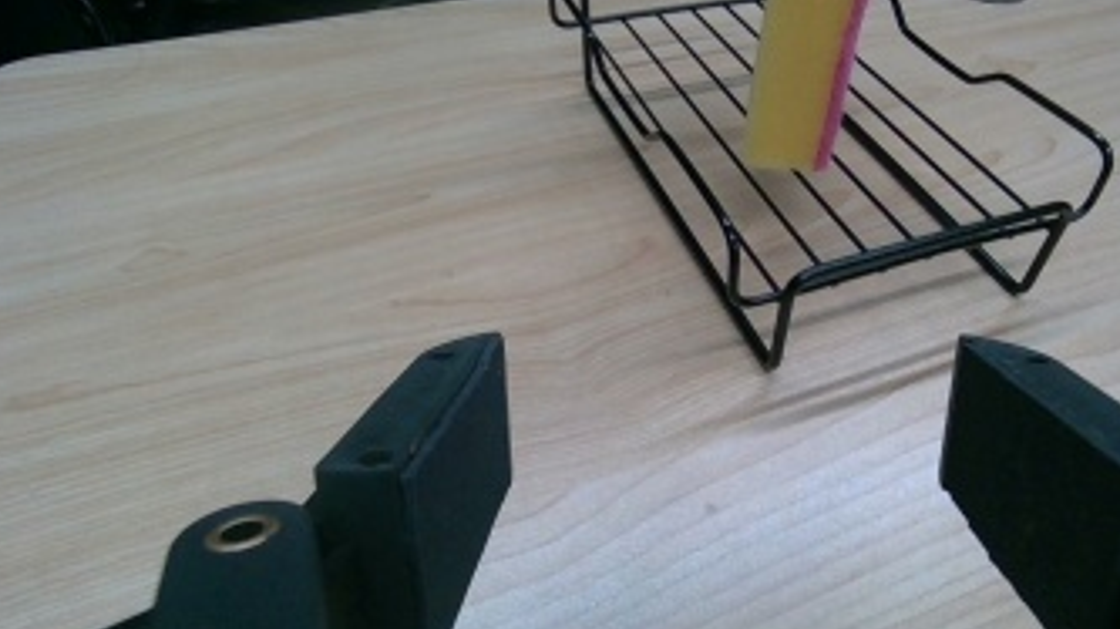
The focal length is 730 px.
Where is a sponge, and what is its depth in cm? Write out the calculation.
Location: (798, 99)
Edges: (762, 44), (851, 59)
Span in pixels = √((851 - 762)² + (59 - 44)²) = 90 px
True span ≈ 2.8 cm
Distance = focal length × true span / span in pixels = 730 × 2.8 / 90 = 22.7 cm
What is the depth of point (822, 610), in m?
0.19
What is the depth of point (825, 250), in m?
0.29
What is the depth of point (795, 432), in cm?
23.0
